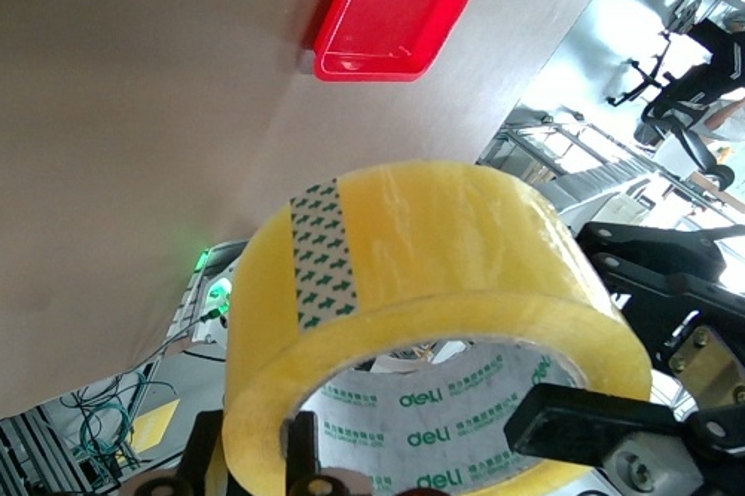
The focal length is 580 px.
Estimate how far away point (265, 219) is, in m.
0.924
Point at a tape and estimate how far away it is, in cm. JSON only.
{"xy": [452, 257], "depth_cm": 12.0}
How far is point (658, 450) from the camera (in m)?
0.140
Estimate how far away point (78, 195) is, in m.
0.624
